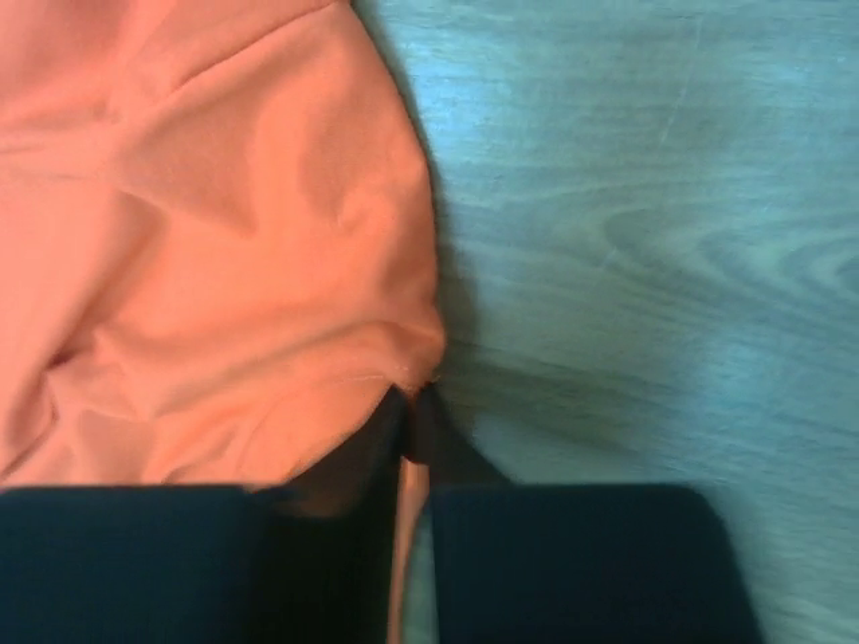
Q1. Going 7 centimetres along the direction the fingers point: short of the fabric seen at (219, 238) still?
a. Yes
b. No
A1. b.

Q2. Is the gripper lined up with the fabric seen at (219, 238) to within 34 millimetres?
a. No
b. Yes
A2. a.

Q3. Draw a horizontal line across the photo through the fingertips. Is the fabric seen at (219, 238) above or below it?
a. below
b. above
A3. b.

